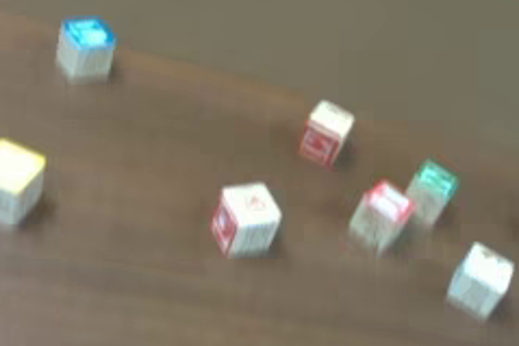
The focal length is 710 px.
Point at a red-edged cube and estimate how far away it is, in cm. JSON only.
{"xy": [331, 118], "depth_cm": 54.1}
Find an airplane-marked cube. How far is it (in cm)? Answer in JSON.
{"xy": [7, 168], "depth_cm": 38.8}
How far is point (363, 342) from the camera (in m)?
0.420
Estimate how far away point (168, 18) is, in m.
0.566
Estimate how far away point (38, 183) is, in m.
0.402
